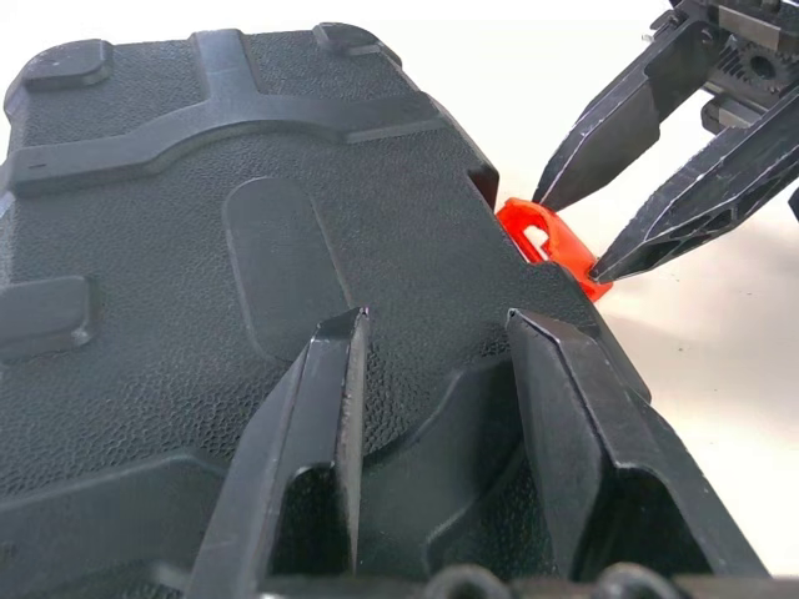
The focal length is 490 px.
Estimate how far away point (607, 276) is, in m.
0.137
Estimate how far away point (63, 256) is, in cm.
10.8
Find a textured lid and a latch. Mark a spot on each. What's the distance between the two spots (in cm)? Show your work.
Textured lid: at (250, 224), depth ≈ 11.8 cm
Latch: at (541, 231), depth ≈ 15.0 cm
Offset across the image ≈ 7.9 cm
Depth offset = 15.0 - 11.8 = 3.2 cm
Total distance = √(offset across the image² + depth offset²) = √(7.9² + 3.2²) = 8.5 cm
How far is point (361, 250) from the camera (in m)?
0.119
